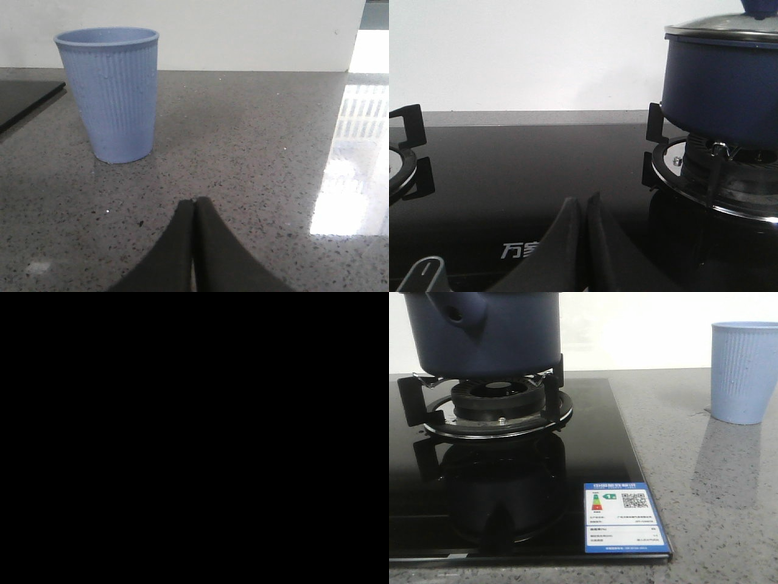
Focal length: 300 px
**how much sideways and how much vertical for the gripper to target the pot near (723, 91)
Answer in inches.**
4.5 to the right, 0.7 up

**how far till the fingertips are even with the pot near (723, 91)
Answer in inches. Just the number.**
5.6

